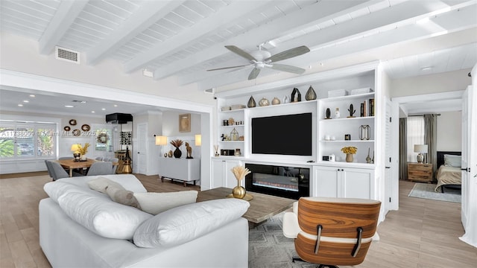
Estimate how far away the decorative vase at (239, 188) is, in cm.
303.5
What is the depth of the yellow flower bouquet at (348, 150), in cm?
398.6
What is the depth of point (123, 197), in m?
1.955
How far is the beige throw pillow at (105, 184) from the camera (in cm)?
245.9
